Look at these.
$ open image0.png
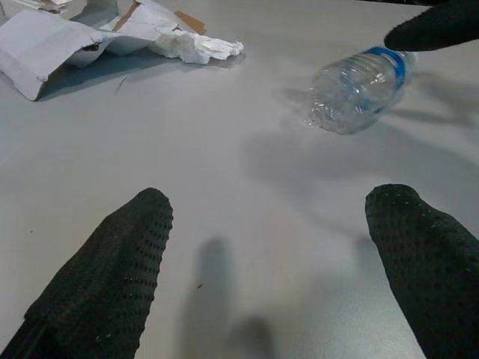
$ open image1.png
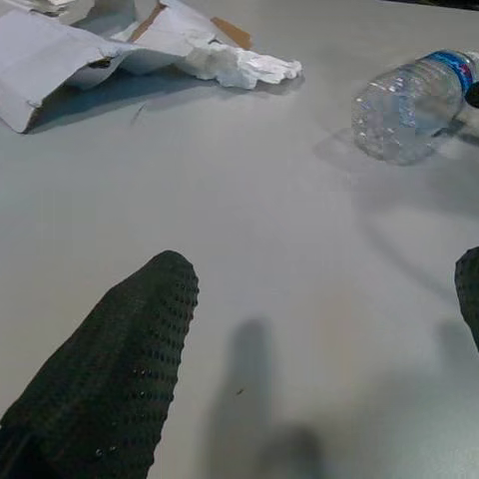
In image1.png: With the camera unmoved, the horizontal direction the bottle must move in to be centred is left.
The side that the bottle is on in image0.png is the right.
